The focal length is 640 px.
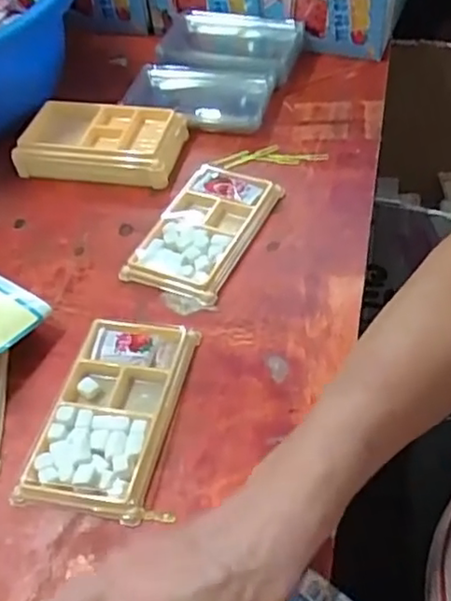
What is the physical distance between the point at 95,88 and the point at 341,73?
0.918ft

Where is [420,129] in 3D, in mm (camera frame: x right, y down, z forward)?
(325, -285, 1040)

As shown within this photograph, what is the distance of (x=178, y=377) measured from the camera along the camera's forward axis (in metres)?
0.427

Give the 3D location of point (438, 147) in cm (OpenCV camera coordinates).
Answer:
(36.3, -26.0, 106.3)

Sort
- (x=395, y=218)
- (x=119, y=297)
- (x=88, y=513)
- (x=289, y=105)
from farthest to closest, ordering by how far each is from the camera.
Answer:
(x=395, y=218)
(x=289, y=105)
(x=119, y=297)
(x=88, y=513)

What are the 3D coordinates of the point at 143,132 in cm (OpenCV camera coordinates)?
(-7.5, -15.7, 60.0)

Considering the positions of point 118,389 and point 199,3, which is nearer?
point 118,389

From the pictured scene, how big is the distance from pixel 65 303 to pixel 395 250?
1.328 ft

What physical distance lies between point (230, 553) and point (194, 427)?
0.473 feet

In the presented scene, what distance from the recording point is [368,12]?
0.646m

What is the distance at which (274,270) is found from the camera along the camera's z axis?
49.5cm

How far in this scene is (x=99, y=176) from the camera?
22.89 inches

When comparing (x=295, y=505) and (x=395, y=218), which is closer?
(x=295, y=505)

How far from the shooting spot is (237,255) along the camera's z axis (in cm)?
50.6

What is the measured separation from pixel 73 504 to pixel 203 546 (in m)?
0.128

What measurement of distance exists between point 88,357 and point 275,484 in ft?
0.636

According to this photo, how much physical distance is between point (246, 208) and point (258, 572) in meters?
0.321

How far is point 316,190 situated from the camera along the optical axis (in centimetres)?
55.2

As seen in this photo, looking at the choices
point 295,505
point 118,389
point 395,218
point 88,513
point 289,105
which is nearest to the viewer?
point 295,505

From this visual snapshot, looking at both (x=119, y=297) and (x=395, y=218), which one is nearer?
(x=119, y=297)

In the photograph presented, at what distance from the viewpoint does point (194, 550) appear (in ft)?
0.944

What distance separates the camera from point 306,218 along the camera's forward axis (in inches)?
20.94

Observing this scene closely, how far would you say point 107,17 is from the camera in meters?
0.746
